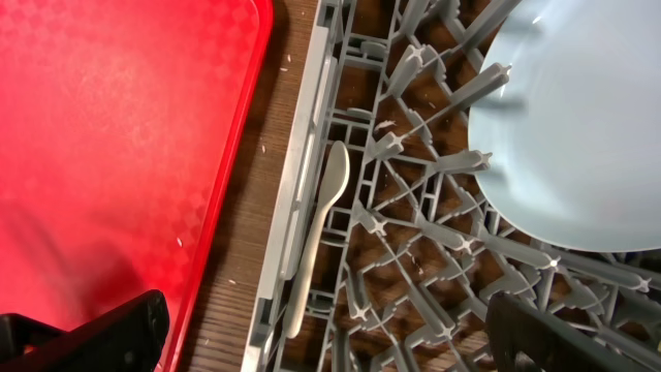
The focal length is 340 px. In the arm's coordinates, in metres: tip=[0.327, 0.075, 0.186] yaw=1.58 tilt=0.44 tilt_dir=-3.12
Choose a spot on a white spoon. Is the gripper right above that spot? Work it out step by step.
White spoon: at (336, 175)
Where the gripper would land: (329, 230)
Gap right in the picture: about 0.004 m
Gap up in the picture: about 0.045 m
Picture right, in the arm's axes = (cos(yaw), sin(yaw)) = (cos(1.58), sin(1.58)) = (-0.009, 1.000)
Picture up, in the arm's axes = (-sin(yaw), cos(yaw)) = (-1.000, -0.009)
Move = gap right * picture right + gap up * picture up = 0.004 * (-0.009, 1.000) + 0.045 * (-1.000, -0.009) = (-0.045, 0.004) m
New position = tip + move = (0.327, 0.075) + (-0.045, 0.004) = (0.282, 0.079) m
Distance to move = sqrt((-0.045)^2 + 0.004^2) = 0.045 m
Lined up (within 0.02 m)? 0.045 >= 0.02, so no
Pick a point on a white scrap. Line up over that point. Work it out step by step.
White scrap: at (386, 123)
Where the gripper would land: (329, 230)
Gap right in the picture: about 0.048 m
Gap up in the picture: about 0.091 m
Picture right, in the arm's axes = (cos(yaw), sin(yaw)) = (cos(1.58), sin(1.58)) = (-0.009, 1.000)
Picture up, in the arm's axes = (-sin(yaw), cos(yaw)) = (-1.000, -0.009)
Move = gap right * picture right + gap up * picture up = 0.048 * (-0.009, 1.000) + 0.091 * (-1.000, -0.009) = (-0.091, 0.047) m
New position = tip + move = (0.327, 0.075) + (-0.091, 0.047) = (0.236, 0.122) m
Distance to move = sqrt((-0.091)^2 + 0.047^2) = 0.102 m
Lined up before the move (within 0.02 m)? 0.102 >= 0.02, so no
